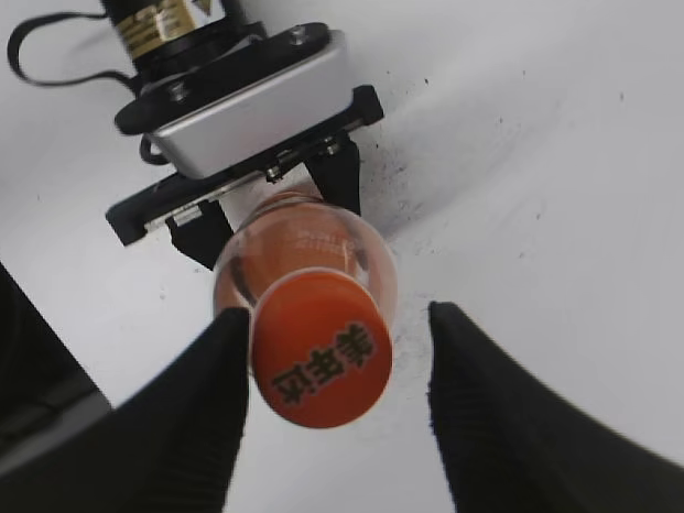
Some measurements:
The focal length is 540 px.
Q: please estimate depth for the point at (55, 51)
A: 12.4 in.
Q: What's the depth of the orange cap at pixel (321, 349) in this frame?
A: 4.4 in.
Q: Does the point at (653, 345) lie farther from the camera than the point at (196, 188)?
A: Yes.
